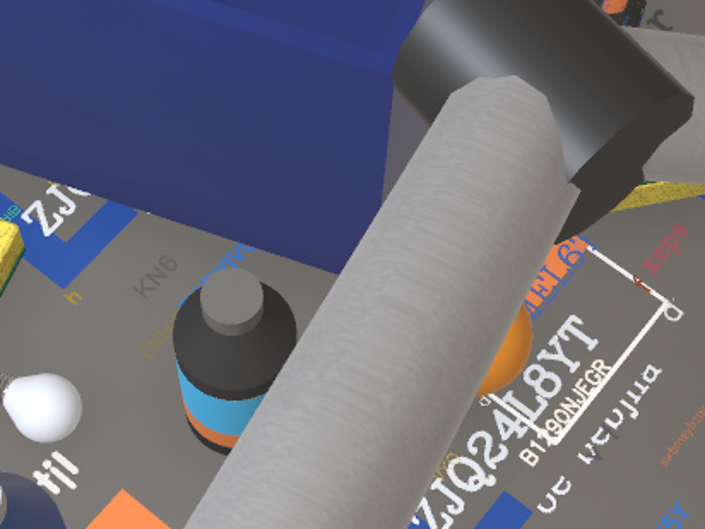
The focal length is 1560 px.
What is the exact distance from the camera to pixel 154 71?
2.555 feet

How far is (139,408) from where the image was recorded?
870 mm

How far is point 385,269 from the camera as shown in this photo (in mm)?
374

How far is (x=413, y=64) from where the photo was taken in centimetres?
43.1

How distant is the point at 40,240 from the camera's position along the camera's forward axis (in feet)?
3.00

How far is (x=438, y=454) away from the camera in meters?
0.36

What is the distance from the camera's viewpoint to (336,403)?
1.142 ft
